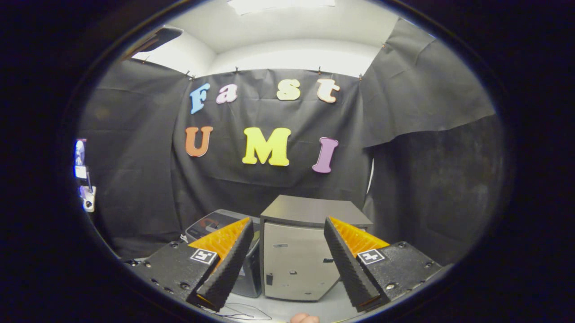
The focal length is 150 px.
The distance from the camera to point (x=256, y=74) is 112.5 centimeters.
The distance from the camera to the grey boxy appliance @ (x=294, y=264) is 43.9 centimeters.
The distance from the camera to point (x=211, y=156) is 112.1 centimeters.
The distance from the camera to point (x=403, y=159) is 60.4 centimeters.
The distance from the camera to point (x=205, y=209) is 111.2 centimeters.
